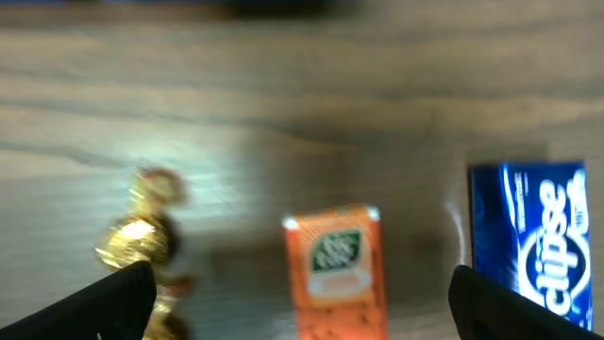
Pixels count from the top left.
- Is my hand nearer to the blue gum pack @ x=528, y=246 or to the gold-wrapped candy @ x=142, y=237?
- The gold-wrapped candy.
